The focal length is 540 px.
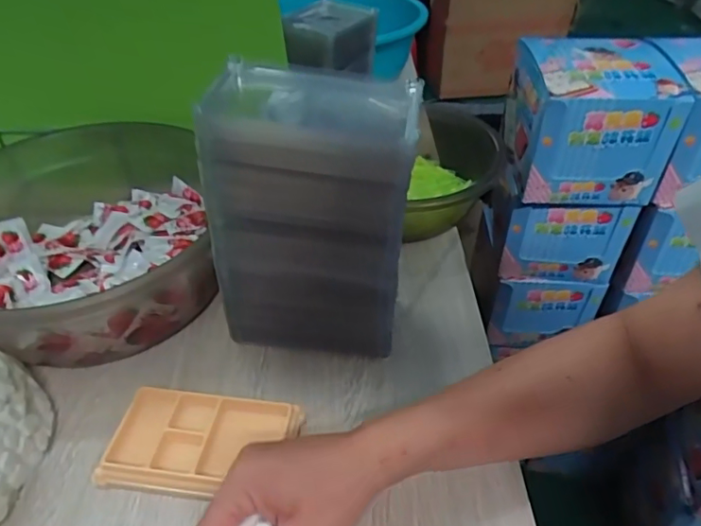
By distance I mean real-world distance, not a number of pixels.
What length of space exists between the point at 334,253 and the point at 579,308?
49.2 centimetres

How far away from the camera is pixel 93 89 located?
75.0cm

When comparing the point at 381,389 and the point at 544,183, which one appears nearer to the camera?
the point at 381,389

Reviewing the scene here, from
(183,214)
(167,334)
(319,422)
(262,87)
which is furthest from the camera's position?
(183,214)

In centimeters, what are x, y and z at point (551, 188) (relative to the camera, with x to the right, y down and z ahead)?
(22.9, -8.5, 62.1)

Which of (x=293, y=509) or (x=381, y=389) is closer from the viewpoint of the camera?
(x=293, y=509)

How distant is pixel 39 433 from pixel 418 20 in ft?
2.608

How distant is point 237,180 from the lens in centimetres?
36.7

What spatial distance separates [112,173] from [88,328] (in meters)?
0.285

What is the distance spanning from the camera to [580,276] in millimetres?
719

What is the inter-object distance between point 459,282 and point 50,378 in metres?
0.389

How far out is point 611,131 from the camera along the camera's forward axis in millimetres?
576

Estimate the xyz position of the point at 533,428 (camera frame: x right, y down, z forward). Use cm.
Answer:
(12.0, 10.8, 35.5)

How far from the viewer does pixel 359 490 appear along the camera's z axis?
1.016 ft

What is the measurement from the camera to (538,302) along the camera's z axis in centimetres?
75.0

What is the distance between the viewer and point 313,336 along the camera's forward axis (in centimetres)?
46.4

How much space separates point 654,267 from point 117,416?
2.061 ft

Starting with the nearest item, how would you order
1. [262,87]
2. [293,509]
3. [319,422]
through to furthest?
[293,509] → [262,87] → [319,422]

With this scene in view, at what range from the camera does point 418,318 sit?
0.522 metres

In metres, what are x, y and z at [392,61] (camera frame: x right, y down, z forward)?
(0.069, -0.331, 0.894)

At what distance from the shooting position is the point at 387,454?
321 mm

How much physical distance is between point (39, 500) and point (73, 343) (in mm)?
117

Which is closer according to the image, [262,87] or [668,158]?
[262,87]
